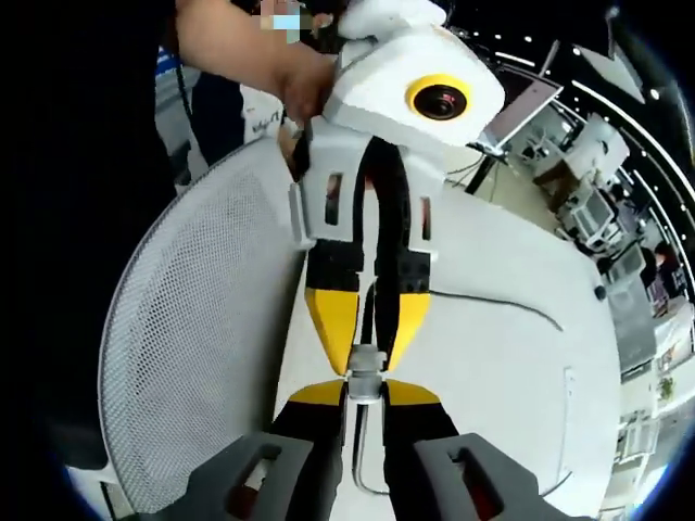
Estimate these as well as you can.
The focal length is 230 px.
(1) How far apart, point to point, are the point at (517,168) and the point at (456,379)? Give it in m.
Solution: Roughly 3.794 meters.
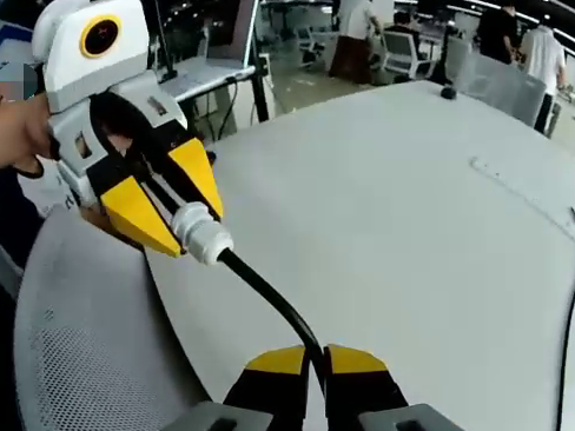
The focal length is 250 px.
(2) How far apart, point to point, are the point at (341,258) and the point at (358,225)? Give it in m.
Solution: Roughly 0.060 meters.
